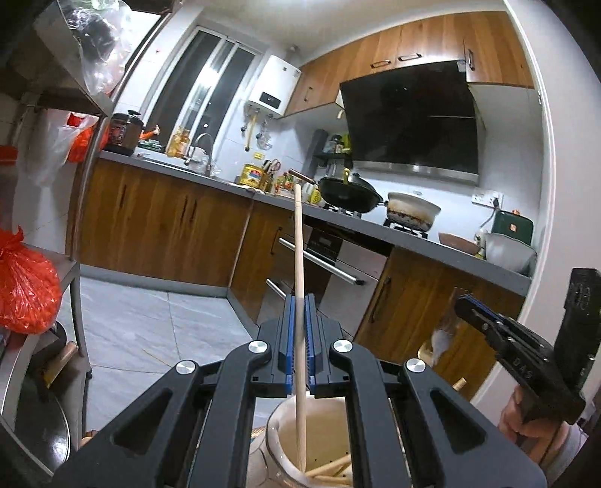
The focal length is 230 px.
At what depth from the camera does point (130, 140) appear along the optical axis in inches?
41.57

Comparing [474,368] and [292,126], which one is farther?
[292,126]

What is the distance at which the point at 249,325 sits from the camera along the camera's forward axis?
128.0 cm

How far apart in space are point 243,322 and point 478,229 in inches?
55.27

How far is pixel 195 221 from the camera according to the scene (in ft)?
4.332

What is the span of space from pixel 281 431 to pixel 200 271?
1476 mm

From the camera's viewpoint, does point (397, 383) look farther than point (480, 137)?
No

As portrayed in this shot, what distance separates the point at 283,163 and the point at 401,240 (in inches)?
58.89

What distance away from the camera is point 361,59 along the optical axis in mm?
1131

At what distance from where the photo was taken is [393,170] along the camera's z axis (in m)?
1.308

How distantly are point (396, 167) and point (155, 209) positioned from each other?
4.769 feet

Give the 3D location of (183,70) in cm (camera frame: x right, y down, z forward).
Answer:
(-102.3, -157.1, 142.5)

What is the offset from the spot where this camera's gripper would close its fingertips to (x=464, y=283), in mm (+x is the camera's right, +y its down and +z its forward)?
(414, 59, 328)

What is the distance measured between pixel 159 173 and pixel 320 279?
1059mm

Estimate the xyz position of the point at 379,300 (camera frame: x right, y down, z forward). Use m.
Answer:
(0.245, 0.162, 0.652)

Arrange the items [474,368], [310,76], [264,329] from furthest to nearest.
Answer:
[310,76], [474,368], [264,329]

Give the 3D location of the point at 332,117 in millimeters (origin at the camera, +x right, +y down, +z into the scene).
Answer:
(263, -969, 1540)

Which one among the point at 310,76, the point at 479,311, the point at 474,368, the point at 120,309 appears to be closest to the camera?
the point at 479,311

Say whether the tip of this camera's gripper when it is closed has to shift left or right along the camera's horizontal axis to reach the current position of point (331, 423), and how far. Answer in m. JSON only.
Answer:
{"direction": "right", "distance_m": 0.024}

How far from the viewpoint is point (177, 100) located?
1518 mm

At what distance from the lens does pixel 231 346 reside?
43.24 inches

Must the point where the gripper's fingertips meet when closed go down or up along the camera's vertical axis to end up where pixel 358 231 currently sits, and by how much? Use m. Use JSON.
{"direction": "up", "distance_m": 0.083}

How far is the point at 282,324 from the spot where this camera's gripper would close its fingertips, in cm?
3.3

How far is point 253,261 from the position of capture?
4.427ft

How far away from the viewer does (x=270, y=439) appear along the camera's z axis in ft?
0.283

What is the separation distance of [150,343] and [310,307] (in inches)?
42.85

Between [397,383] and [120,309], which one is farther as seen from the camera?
[120,309]
